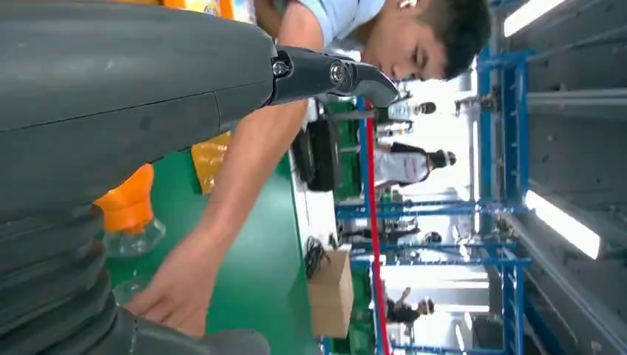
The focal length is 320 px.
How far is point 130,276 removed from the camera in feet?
1.20

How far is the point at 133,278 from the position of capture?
0.37m
